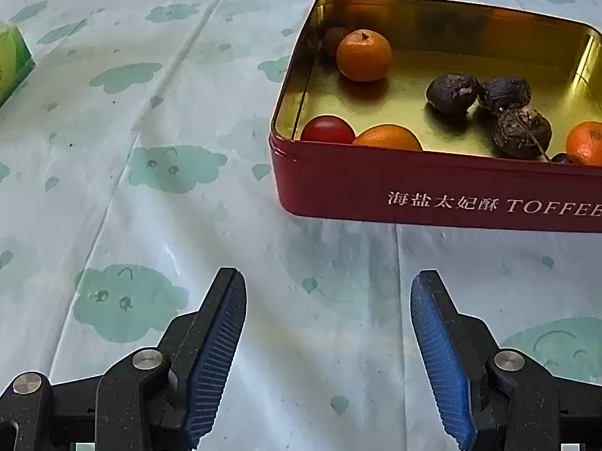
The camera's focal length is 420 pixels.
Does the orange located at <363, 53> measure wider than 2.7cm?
Yes.
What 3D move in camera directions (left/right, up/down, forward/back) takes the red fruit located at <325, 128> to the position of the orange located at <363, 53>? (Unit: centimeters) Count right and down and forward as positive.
2.7, -5.9, 5.5
